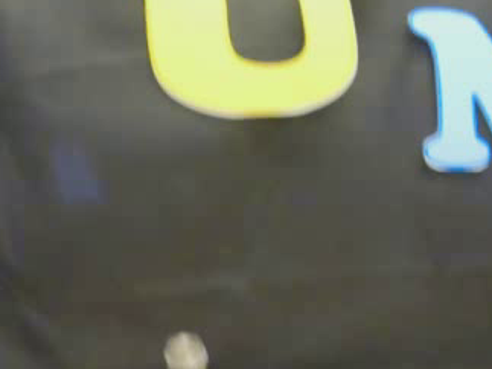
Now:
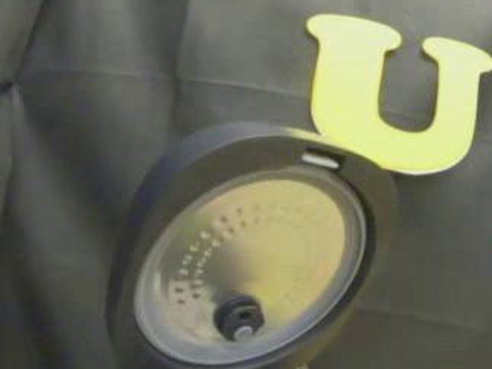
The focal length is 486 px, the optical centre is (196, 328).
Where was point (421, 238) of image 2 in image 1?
[329, 184]
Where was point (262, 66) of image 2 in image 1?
[84, 38]
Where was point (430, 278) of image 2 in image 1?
[352, 231]
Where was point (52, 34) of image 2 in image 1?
out of view
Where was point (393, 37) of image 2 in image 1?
out of view
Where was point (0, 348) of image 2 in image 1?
out of view
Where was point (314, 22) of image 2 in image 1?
out of view
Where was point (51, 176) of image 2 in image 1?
out of view
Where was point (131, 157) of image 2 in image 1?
out of view
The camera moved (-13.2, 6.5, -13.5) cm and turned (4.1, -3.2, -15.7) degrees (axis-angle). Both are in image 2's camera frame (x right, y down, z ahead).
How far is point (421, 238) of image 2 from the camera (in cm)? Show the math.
Match in image 1: (329, 184)
Lens distortion: too large to triangulate
Estimated depth ≈ 82.8 cm
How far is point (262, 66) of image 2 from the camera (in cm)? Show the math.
Match in image 1: (84, 38)
Lens distortion: too large to triangulate
Estimated depth ≈ 79.1 cm
